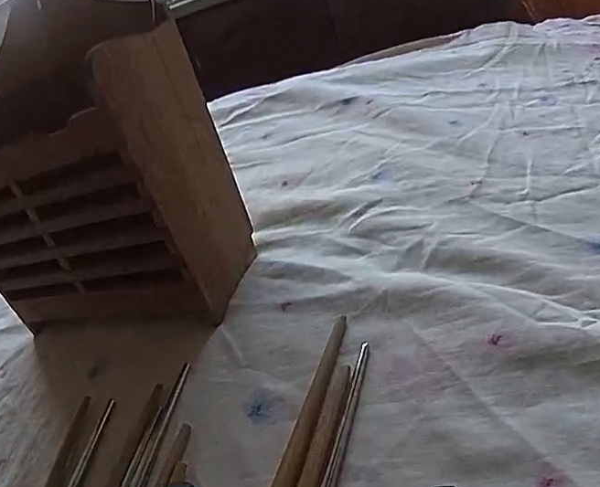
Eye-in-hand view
From the look of it, the point at [494, 272] is 23.1cm from the camera.
From the viewpoint of this photo, the point at [230, 261] is 27.8cm away.
The camera is separated from the point at [230, 108] by 51.5cm.
The camera is separated from the point at [521, 394] by 17.8cm.
In this image, the depth of the point at [341, 279] is roughly 26.0cm.
